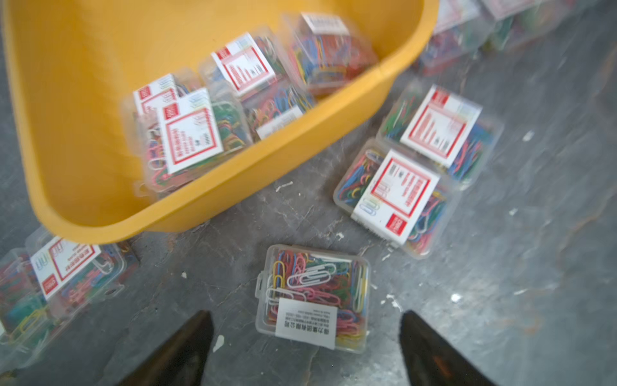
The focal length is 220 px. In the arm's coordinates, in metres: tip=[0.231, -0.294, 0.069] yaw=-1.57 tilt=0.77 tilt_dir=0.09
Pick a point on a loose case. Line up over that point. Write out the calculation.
Loose case: at (313, 294)
Where the gripper would land: (312, 303)
Offset right in the image ~ 0.001 m
Offset up in the image ~ 0.005 m
Image right, in the arm's axes = (cos(yaw), sin(yaw)) = (cos(-1.57), sin(-1.57)) = (0.001, -1.000)
Image up, in the arm's axes = (-sin(yaw), cos(yaw)) = (1.000, 0.001)
Move = offset right * image right + offset up * image up = 0.001 * (0.001, -1.000) + 0.005 * (1.000, 0.001) = (0.005, -0.001) m
New position = tip + move = (0.231, -0.294) + (0.005, -0.001) = (0.236, -0.295) m
Length of the move = sqrt(0.005**2 + (-0.001)**2) = 0.005 m
Lined up to begin with (within 0.02 m)? 0.005 < 0.02, so yes
